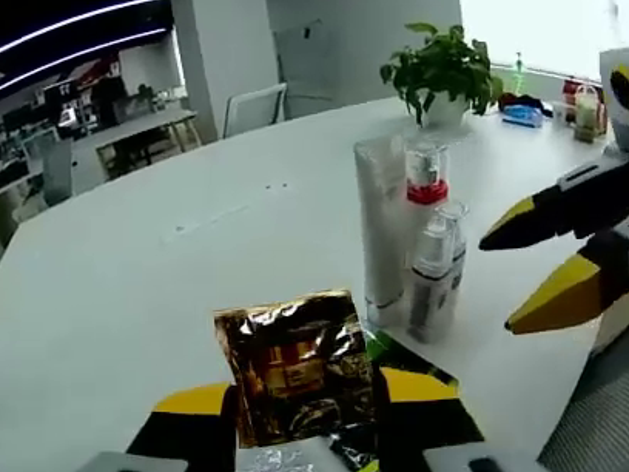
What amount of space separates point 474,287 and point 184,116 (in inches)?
97.05

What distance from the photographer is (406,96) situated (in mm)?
914

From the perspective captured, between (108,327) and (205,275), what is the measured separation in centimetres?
15.5

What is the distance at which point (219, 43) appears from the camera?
7.852ft

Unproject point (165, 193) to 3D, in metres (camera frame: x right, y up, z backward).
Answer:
(-0.367, 0.104, -0.740)

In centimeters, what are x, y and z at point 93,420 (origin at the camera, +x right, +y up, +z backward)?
(-21.7, -18.7, -22.9)

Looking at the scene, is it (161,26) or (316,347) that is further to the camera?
(161,26)

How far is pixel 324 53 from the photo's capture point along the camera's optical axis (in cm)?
299.0

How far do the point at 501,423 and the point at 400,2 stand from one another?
2.898 metres

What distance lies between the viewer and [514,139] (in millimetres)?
798

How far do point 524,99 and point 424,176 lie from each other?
3.839ft

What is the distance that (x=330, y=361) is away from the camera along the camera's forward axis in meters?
0.124

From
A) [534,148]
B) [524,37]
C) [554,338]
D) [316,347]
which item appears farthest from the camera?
[524,37]

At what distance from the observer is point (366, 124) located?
3.508ft

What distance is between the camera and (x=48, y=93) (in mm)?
3223

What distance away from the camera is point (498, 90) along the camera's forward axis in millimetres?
851

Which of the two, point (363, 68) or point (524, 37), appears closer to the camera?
point (524, 37)

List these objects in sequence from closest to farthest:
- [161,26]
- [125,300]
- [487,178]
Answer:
[125,300], [487,178], [161,26]

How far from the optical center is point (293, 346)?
0.126m

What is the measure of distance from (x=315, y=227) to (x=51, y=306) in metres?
0.457

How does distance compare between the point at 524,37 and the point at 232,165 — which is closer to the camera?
the point at 232,165

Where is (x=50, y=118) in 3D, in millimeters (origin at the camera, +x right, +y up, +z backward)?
(-3858, 1710, -3351)

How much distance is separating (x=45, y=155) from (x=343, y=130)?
197.0 cm
